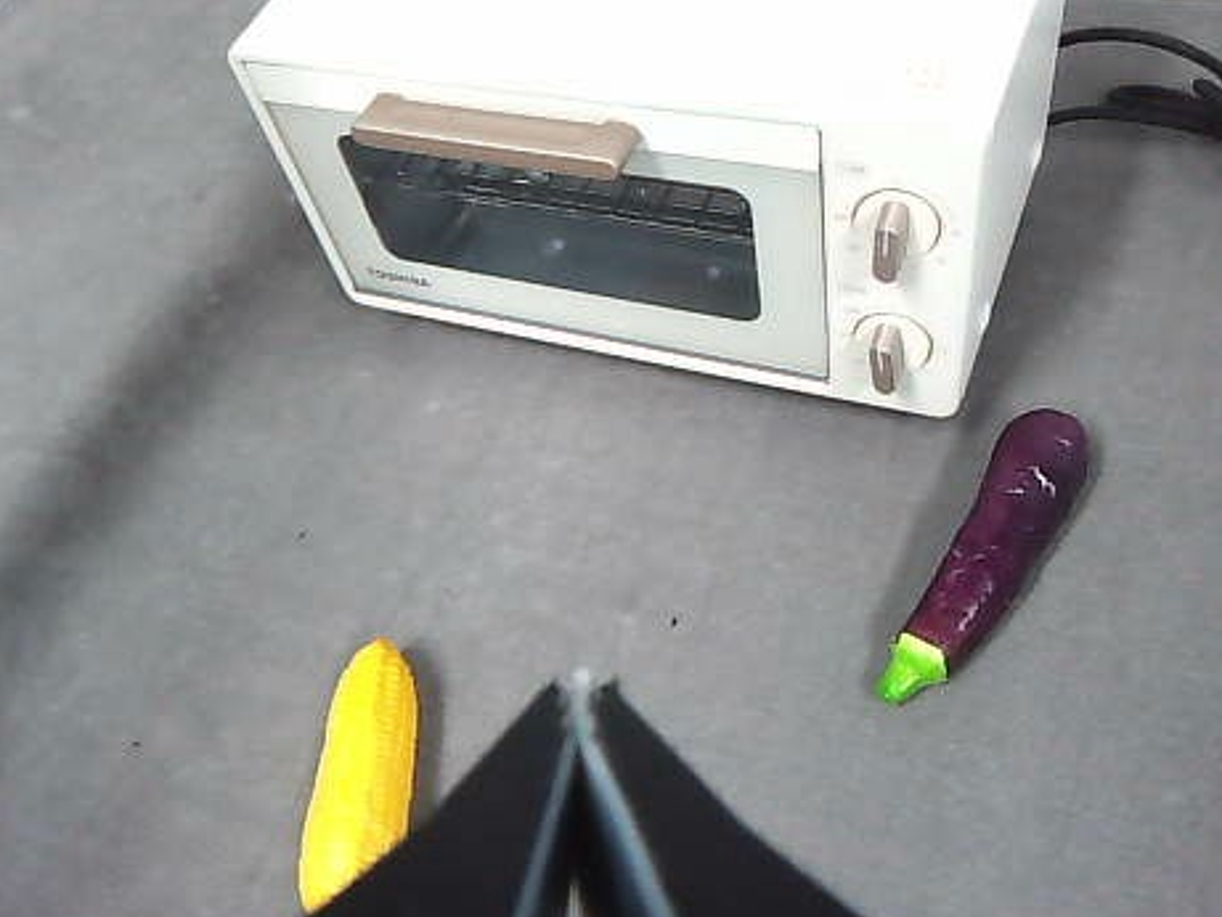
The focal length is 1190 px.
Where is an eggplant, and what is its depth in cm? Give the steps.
Location: (1035, 470)
Endpoints: (951, 544), (1024, 581)
Size in the image = sqrt((1024 - 951)**2 + (581 - 544)**2) = 82 px
Actual size ~ 3.7 cm
Distance from the camera = focal length * actual size / size in the image = 1190 * 3.7 / 82 = 53.7 cm
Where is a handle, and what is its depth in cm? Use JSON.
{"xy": [581, 149], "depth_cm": 50.9}
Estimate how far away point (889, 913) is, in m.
0.494
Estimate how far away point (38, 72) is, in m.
0.978
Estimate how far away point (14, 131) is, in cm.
93.3
